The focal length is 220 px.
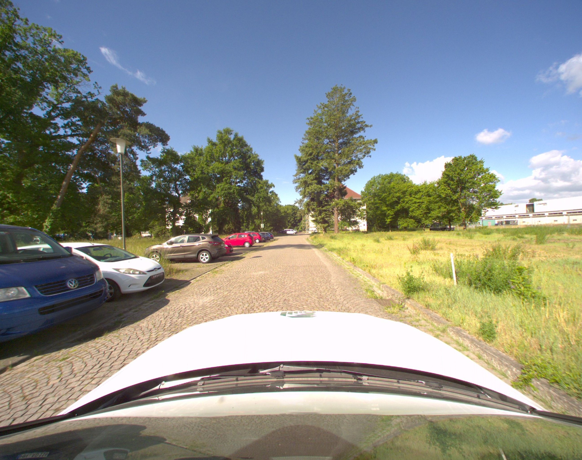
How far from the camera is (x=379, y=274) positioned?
21.5ft

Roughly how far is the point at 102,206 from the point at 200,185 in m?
19.2

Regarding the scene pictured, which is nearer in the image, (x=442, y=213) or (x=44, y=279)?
(x=44, y=279)

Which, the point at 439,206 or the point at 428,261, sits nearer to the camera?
the point at 428,261

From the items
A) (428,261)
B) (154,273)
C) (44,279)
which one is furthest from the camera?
(428,261)

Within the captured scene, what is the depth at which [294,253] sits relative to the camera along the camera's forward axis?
14.1 meters

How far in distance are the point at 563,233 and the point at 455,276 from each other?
85.6 ft

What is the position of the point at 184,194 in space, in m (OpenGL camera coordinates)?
(-23.90, 7.27, -47.17)

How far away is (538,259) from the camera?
764 cm

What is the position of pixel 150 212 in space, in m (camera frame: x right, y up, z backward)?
(-24.99, 2.78, -37.64)

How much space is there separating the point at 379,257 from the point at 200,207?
3851 centimetres

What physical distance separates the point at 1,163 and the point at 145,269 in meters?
31.4

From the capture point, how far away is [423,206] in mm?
41398

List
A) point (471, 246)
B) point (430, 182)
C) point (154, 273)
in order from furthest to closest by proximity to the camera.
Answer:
point (430, 182) > point (471, 246) > point (154, 273)

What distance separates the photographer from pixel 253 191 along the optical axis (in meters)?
52.2

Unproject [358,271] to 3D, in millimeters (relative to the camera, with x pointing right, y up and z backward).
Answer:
(2323, -1530, -7948)

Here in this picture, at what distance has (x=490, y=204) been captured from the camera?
93.7 feet

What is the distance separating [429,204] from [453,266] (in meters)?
37.6

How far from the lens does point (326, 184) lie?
138 ft

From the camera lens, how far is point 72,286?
145 inches

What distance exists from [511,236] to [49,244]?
28.6 m

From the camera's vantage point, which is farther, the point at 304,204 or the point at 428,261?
the point at 304,204

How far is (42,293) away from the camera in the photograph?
327 centimetres
